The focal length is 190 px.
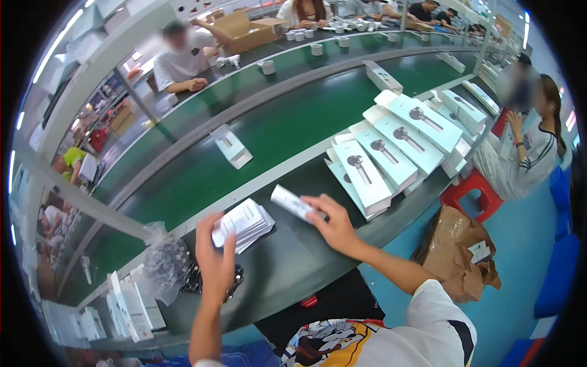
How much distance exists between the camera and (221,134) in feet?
1.817

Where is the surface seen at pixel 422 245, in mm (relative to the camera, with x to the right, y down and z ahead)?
(746, 330, 912)

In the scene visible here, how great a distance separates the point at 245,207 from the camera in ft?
1.321

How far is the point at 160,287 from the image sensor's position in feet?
1.115

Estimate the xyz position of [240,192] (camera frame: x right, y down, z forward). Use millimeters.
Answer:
(-159, 7, 508)

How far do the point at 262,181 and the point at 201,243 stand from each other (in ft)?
0.938

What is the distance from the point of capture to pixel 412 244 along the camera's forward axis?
1.026 m

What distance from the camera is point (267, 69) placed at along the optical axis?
760 mm

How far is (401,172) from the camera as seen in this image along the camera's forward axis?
345mm

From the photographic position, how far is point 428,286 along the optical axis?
10.97 inches

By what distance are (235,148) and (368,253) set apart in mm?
433

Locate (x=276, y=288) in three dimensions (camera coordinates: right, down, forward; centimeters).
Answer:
(-5.4, 24.9, 43.2)

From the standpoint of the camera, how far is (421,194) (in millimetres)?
450

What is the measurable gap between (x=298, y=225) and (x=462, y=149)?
506 mm

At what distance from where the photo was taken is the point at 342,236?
326 millimetres

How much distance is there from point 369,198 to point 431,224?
95.5 centimetres
